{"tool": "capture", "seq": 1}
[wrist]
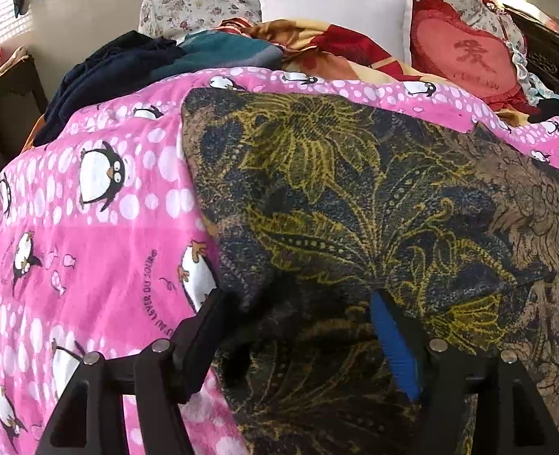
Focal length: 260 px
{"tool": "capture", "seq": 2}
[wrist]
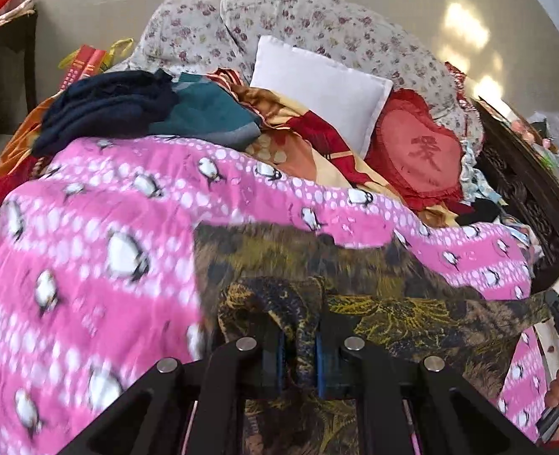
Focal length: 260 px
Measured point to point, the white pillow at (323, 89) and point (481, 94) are 42 inches apart.
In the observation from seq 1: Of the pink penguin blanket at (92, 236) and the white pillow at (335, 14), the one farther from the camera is the white pillow.
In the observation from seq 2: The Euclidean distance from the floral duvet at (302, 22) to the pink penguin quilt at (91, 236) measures 29 inches.
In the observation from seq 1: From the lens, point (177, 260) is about 5 inches away.
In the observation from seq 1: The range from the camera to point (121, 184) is 6 inches.
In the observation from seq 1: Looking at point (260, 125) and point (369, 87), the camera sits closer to point (260, 125).
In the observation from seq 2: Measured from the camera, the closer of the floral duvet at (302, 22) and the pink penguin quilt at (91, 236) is the pink penguin quilt.
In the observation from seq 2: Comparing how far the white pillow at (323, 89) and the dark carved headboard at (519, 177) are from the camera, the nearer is the white pillow.
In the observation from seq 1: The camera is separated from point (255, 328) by 4 inches.
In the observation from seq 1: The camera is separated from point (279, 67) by 16 inches.
